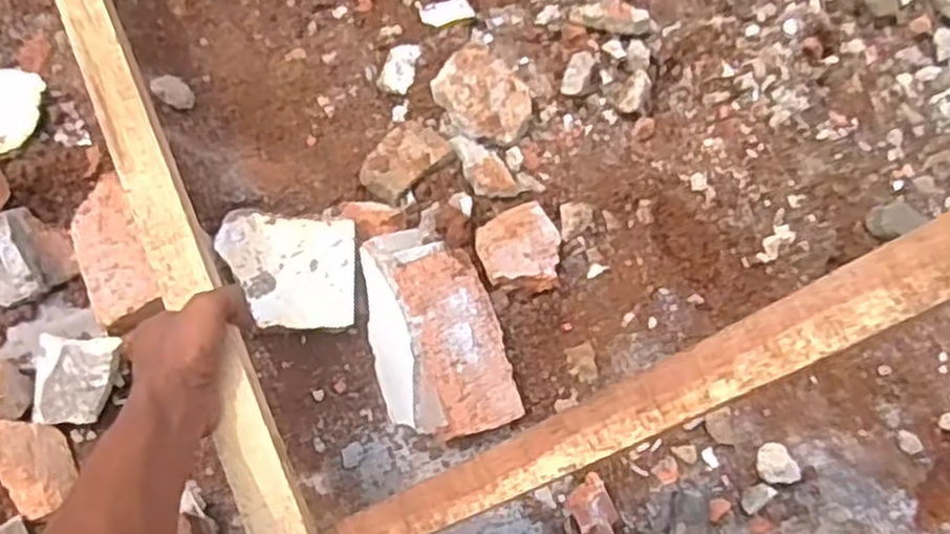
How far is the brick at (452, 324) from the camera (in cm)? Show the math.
Endpoints: (407, 230), (467, 438)
Real size ≈ 20.3 cm
Apparent size = √((467 − 407)² + (438 − 230)²) = 216 px
Focal length ≈ 820 px
Depth = focal length × real size / apparent size = 820 × 20.3 / 216 = 77.1 cm
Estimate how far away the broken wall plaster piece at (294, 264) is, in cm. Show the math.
Endpoints: (215, 251), (357, 251)
Real size ≈ 13.3 cm
Apparent size = 357 − 215 = 142 px
Depth = focal length × real size / apparent size = 820 × 13.3 / 142 = 76.8 cm
